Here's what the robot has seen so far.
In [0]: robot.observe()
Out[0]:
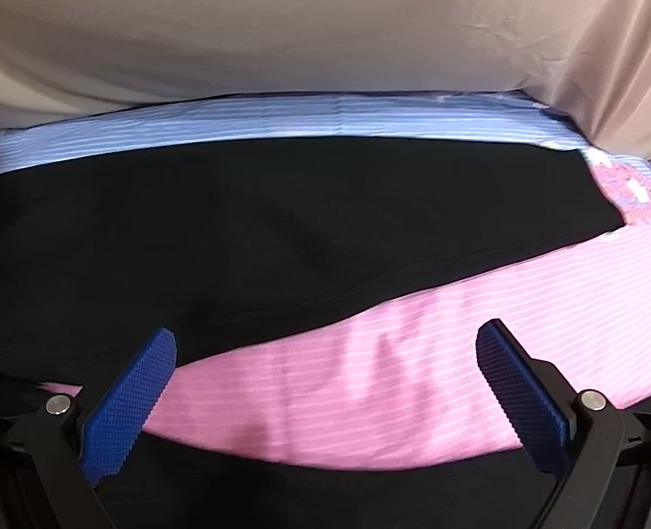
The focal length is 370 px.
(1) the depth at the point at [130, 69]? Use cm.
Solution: 24.4 cm
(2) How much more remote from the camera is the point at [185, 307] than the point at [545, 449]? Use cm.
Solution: 14.6 cm
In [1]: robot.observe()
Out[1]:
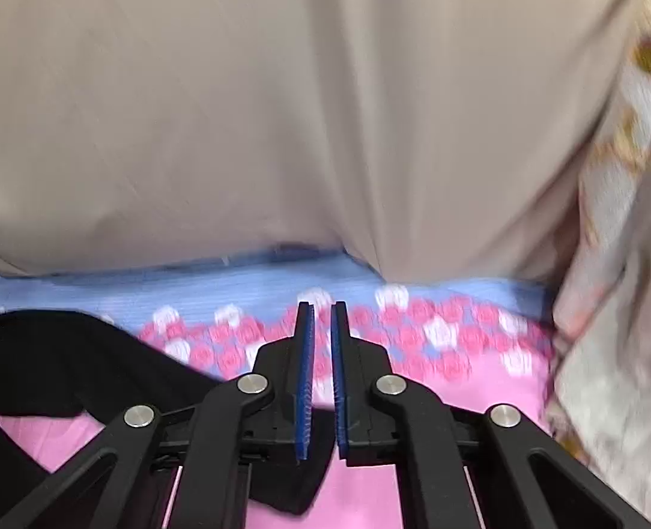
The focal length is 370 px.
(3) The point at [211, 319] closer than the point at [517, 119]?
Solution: Nope
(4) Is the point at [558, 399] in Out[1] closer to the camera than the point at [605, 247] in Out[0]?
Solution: Nope
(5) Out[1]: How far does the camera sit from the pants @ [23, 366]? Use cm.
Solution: 42.5 cm
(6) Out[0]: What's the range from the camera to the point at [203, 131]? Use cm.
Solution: 31.0 cm
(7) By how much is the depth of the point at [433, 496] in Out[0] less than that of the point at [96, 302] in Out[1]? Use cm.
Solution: 37.8 cm
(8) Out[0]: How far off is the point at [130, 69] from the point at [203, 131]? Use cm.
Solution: 9.1 cm
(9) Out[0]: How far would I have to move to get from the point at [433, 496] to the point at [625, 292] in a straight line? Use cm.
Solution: 25.6 cm
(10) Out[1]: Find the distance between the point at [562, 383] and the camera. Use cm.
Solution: 34.3 cm
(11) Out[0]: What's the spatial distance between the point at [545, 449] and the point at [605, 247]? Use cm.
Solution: 32.0 cm
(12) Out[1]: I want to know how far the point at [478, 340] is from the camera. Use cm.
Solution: 42.6 cm
